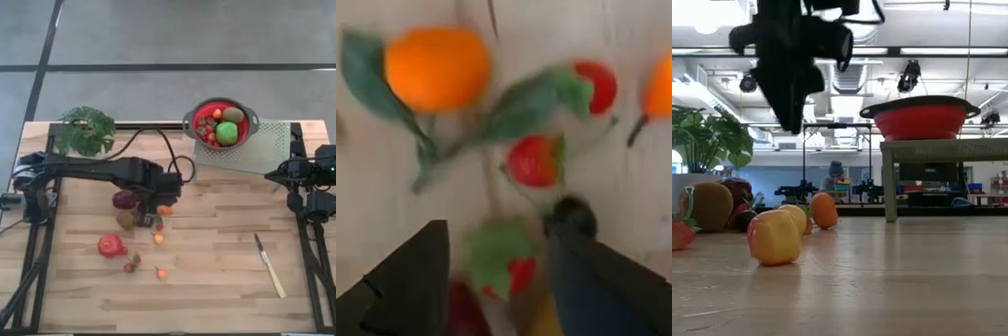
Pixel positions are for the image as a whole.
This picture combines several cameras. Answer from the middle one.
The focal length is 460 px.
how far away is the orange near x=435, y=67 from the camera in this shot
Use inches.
7.0 in
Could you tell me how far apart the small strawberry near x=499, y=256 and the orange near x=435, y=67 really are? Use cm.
9.1 cm
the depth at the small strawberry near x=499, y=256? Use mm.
214 mm
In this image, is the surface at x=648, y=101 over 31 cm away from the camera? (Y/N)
N
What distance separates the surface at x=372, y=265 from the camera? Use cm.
23.6 cm
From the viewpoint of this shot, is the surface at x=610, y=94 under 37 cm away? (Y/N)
Y
